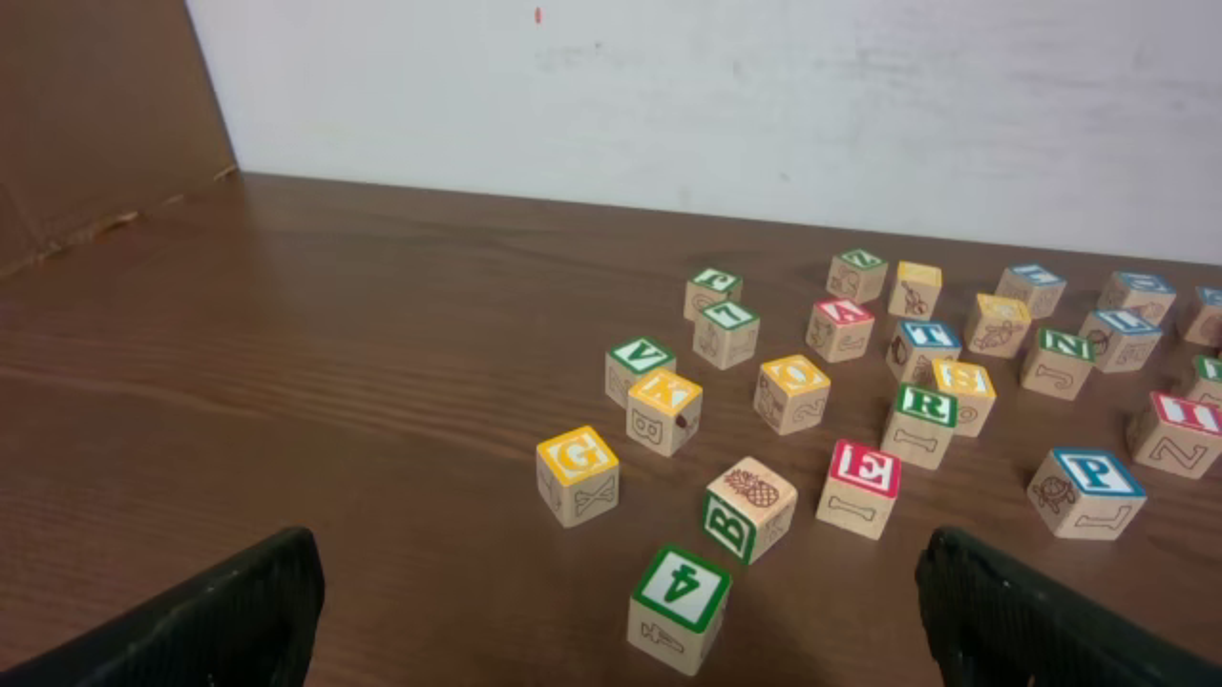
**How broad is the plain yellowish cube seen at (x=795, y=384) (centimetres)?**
Around 3.9 centimetres across.

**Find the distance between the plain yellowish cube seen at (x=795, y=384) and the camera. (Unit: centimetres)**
Estimated at 33.7 centimetres.

